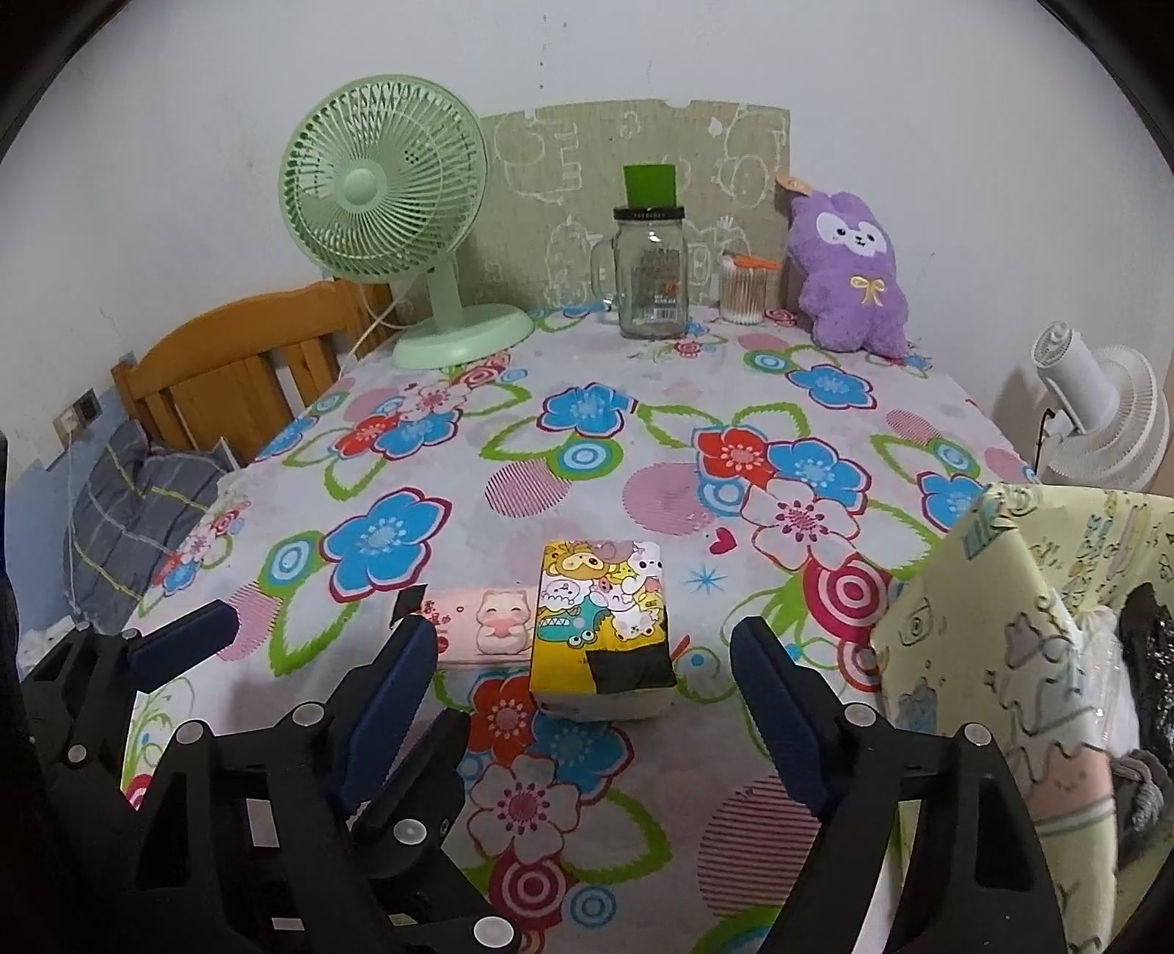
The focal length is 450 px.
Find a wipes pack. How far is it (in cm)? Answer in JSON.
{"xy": [485, 624], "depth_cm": 18.9}
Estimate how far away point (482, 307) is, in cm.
54.2
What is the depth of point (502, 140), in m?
0.43
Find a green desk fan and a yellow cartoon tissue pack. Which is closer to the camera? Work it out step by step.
Green desk fan: pixel (412, 243), depth ≈ 34.3 cm
Yellow cartoon tissue pack: pixel (602, 624), depth ≈ 16.4 cm
Comparison: 16.4 < 34.3
Answer: yellow cartoon tissue pack
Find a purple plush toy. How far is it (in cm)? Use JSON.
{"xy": [855, 272], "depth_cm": 36.9}
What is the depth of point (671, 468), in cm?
27.6
